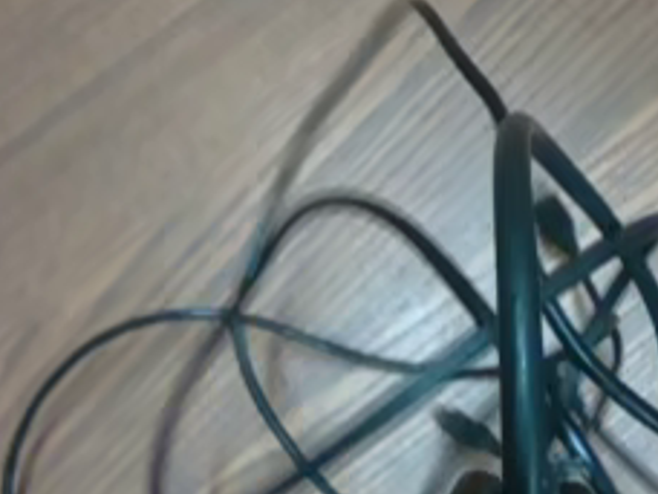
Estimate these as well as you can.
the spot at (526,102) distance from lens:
0.495 m.
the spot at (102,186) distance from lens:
0.522 m.
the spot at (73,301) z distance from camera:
0.508 m.
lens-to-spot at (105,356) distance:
0.497 m.
